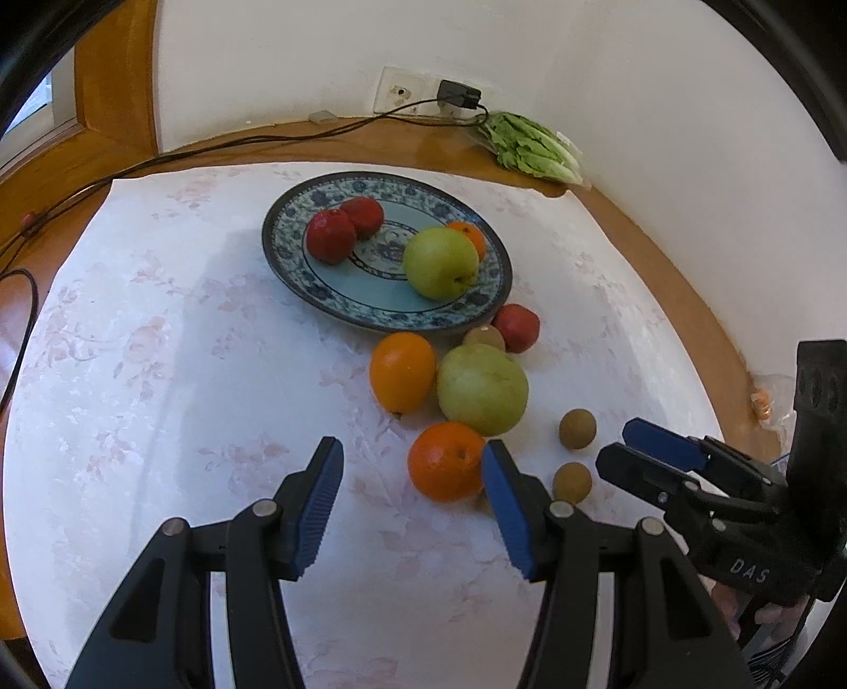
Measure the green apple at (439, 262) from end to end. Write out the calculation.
Real size ≈ 4.6 cm
Opposite edges: (413, 234), (467, 291)
Size in the image = sqrt((467 - 413)^2 + (291 - 234)^2) = 79 px
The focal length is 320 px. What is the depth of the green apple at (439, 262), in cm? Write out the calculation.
Depth = focal length * real size / size in the image = 320 * 4.6 / 79 = 18.6 cm
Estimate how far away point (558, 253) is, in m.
0.29
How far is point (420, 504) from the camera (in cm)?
14.0
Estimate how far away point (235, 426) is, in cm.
13.4
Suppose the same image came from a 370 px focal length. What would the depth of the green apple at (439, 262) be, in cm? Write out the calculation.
Depth = focal length * real size / size in the image = 370 * 4.6 / 79 = 21.5 cm
